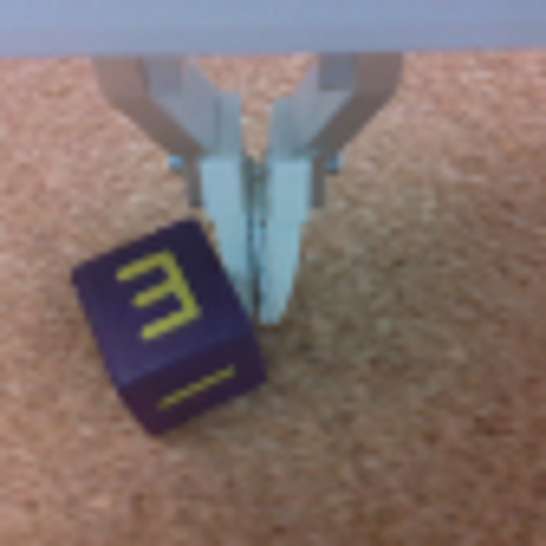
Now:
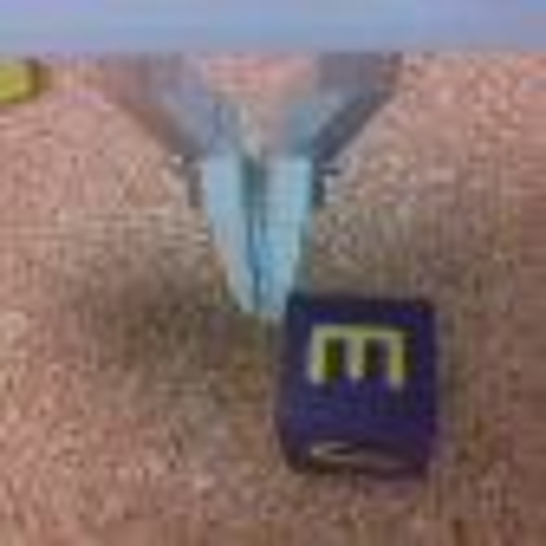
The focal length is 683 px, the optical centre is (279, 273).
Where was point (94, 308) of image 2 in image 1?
out of view
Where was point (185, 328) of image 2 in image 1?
out of view
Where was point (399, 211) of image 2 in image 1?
[131, 198]
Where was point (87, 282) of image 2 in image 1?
out of view
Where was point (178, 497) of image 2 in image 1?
out of view
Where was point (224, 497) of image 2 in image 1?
out of view
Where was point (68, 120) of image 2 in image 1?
out of view
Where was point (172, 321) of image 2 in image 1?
out of view
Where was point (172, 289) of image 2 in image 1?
out of view
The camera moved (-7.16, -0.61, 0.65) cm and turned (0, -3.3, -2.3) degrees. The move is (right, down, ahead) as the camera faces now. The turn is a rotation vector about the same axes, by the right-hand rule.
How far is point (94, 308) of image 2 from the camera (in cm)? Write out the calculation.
Same point in image 1: out of view, so can't triangulate
Depth ≈ 20.8 cm
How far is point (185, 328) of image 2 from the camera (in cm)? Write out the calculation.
Same point in image 1: out of view, so can't triangulate
Depth ≈ 20.2 cm
